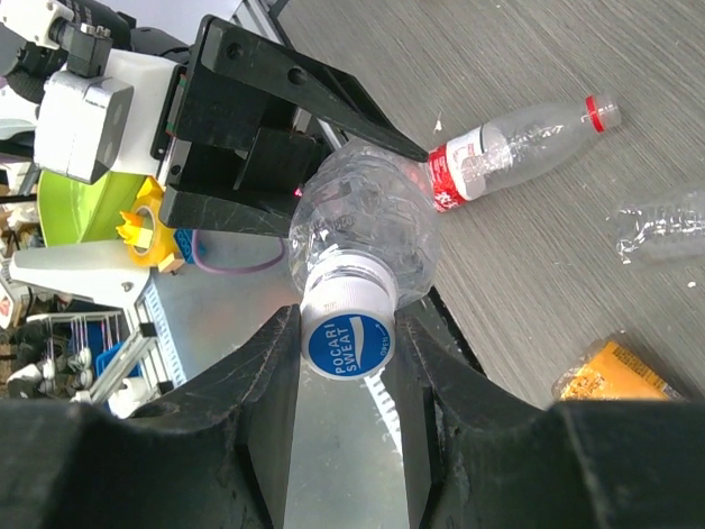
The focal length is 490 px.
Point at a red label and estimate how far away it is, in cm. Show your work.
Location: (448, 198)
Edge pixels: (432, 152), (452, 208)
Size in the image = √((452 − 432)² + (208 − 152)²) = 59 px
Real size ≈ 5.6 cm
Depth = focal length × real size ÷ size in the image = 490 × 5.6 ÷ 59 = 46.5 cm
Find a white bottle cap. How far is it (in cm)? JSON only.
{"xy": [349, 301], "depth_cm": 13.7}
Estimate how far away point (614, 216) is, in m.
0.355
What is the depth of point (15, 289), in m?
2.497
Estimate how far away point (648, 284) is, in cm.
38.9
